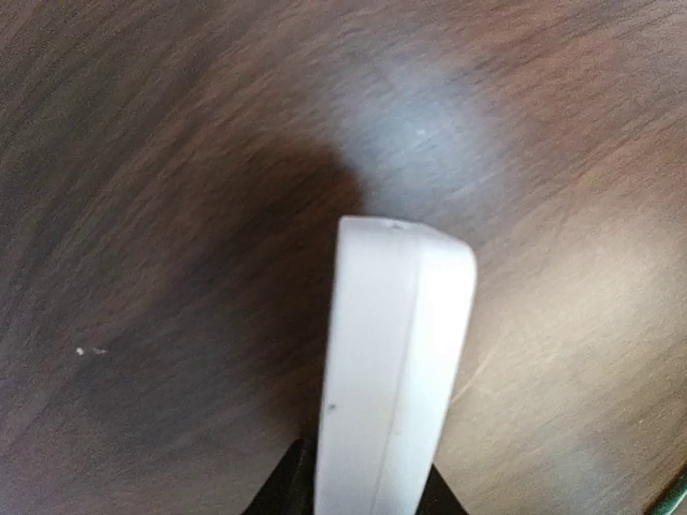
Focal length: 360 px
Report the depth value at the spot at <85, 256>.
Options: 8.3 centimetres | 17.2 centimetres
8.3 centimetres
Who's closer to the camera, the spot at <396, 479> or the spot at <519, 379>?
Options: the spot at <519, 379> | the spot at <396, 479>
the spot at <396, 479>
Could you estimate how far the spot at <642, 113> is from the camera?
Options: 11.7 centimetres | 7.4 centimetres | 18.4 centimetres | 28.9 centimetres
7.4 centimetres
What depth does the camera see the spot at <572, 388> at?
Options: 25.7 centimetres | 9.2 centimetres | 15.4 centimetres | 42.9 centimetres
9.2 centimetres
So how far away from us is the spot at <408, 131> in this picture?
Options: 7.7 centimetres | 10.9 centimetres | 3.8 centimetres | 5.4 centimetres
7.7 centimetres
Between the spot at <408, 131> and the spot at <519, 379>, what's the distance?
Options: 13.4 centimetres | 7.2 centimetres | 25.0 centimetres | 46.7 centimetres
7.2 centimetres
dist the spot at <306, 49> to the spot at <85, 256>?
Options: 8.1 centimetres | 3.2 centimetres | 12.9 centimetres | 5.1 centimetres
8.1 centimetres
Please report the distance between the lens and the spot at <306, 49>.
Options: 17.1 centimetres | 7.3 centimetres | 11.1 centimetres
7.3 centimetres
